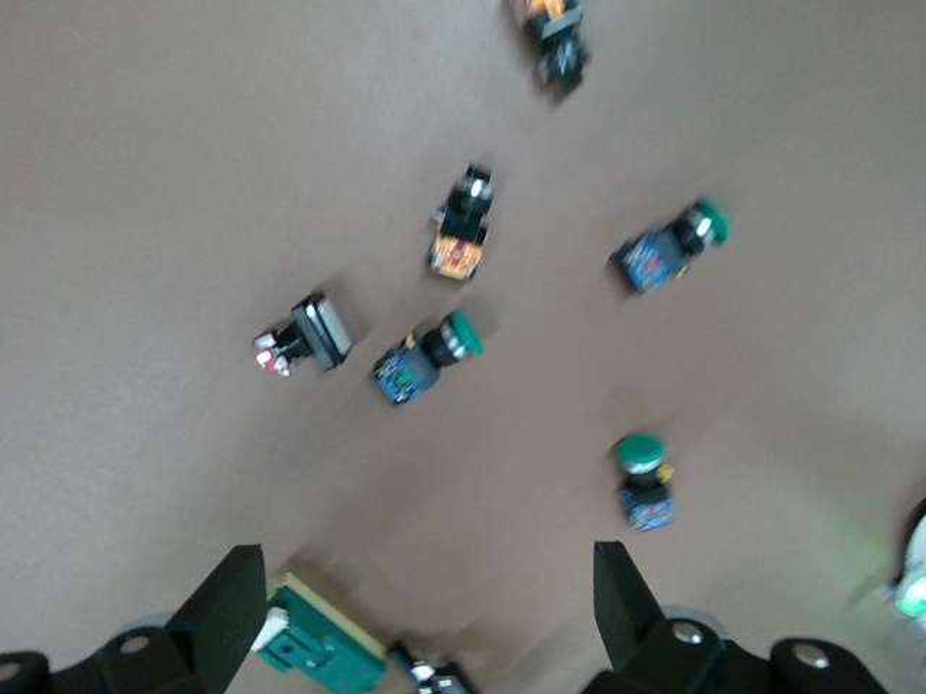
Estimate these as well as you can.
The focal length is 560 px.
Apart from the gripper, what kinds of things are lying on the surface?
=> small switch-like parts, a teal block, a partly visible white item with a green glow
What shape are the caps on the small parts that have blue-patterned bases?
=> round, like a disc
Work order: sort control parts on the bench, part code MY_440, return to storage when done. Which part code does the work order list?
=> The work order lists part code MY_440.
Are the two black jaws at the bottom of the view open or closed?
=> The jaws are open, with a wide gap between them.
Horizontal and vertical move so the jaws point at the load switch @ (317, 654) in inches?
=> 4.2 inches to the left and 8.7 inches down
